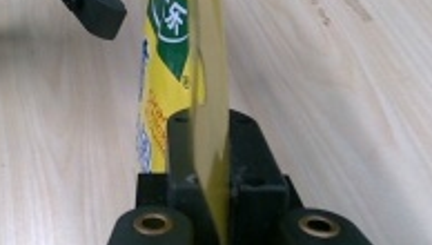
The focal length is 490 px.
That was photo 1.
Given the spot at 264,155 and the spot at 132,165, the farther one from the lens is the spot at 132,165.
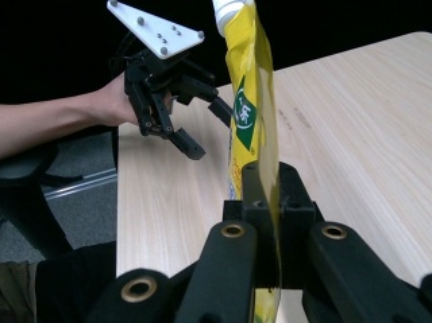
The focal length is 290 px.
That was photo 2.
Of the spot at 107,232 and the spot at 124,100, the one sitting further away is the spot at 107,232.
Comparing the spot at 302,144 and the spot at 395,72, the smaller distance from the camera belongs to the spot at 302,144.
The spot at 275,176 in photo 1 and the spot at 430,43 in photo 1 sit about 0.28 m from each other.
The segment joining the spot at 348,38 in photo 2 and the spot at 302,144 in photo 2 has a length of 0.87 m.
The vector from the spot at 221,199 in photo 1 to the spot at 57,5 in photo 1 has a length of 0.36 m.
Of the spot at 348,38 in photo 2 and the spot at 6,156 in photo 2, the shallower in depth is the spot at 6,156 in photo 2.
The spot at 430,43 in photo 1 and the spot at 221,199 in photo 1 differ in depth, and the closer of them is the spot at 221,199 in photo 1.
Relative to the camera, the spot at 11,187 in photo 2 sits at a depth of 0.49 m.
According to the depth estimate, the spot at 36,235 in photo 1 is 0.27 m from the camera.
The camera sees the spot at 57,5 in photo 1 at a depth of 0.39 m.
